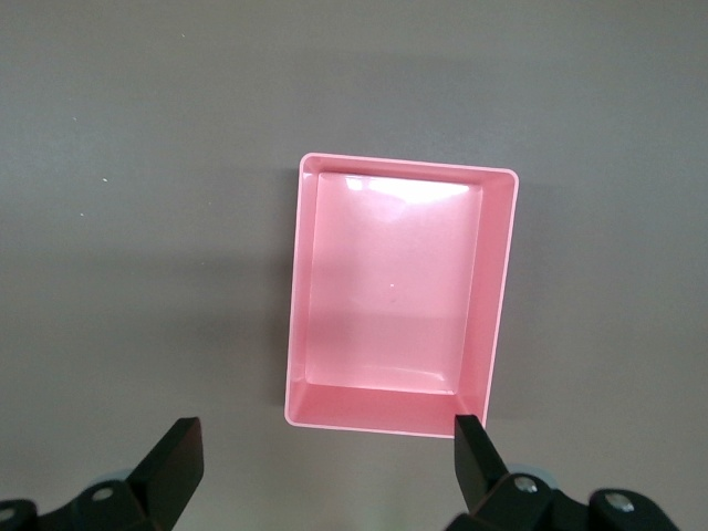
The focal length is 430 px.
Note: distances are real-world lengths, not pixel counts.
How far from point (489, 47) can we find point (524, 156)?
14.6cm

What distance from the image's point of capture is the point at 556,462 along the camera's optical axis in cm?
62.5

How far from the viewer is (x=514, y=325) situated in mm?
595

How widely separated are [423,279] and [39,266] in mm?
535

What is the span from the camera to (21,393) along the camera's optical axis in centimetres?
62.3

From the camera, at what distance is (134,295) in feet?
1.959

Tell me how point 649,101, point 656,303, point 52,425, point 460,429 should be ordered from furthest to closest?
point 52,425
point 656,303
point 649,101
point 460,429

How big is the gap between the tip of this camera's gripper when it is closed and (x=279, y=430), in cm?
50.5

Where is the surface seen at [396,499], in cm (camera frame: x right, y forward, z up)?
(6.0, 63.8, -34.8)

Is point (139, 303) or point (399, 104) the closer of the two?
point (399, 104)

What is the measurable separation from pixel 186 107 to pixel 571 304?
0.583 metres

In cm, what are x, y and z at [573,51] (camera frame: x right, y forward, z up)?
(27.6, 53.9, 27.5)

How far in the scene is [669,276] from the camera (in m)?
0.580

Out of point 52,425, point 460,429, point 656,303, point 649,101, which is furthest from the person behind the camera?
point 52,425

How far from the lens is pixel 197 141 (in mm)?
564

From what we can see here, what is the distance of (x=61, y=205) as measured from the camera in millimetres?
580

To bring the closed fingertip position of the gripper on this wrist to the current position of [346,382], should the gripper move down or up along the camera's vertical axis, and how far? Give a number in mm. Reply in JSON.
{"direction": "down", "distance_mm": 104}

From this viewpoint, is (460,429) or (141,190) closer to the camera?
(460,429)

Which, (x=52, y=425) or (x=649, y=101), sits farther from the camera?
(x=52, y=425)

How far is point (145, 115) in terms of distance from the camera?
1.836ft

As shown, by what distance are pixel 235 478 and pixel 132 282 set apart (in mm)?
326

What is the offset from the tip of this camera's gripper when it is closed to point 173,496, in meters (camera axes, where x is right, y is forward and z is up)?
(-0.043, -0.038, -0.008)

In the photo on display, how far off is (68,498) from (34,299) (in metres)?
0.311

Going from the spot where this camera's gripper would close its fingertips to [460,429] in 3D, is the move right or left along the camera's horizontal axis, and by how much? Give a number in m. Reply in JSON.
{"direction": "right", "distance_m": 0.045}

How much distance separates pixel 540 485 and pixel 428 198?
490 mm

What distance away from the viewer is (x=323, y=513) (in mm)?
644

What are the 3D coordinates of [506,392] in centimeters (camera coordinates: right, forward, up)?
(21.4, 61.0, -17.9)
